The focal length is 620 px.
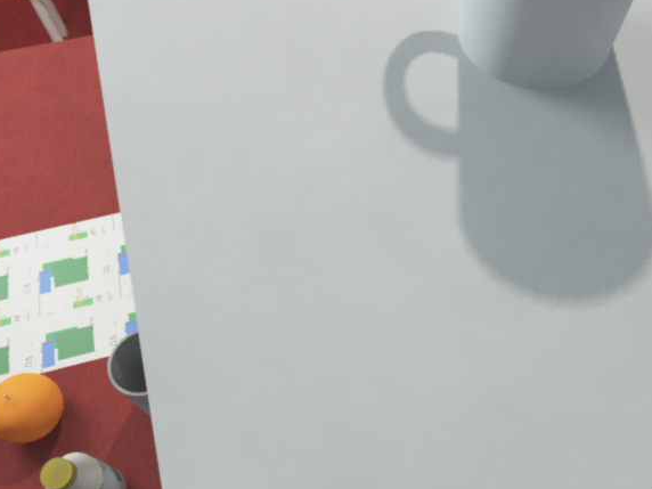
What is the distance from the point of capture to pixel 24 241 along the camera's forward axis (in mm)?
872

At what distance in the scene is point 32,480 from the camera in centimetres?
71.0

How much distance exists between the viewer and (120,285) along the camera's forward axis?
0.829m

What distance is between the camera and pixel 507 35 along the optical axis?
0.897ft

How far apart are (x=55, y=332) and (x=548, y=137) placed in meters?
0.706

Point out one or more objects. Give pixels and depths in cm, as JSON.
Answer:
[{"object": "bottle", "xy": [83, 485], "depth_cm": 61.3}]

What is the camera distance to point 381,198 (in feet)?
0.870

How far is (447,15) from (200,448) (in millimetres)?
239

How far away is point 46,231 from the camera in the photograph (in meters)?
0.877

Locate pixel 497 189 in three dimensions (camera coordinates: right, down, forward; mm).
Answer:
(74, -23, 265)

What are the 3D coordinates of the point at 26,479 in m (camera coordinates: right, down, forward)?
(-0.341, 0.269, 0.711)

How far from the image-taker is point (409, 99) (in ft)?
0.958

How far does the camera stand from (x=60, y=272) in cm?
84.3

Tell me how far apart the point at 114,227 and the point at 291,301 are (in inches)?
27.26

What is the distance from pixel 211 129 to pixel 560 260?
16.4 cm
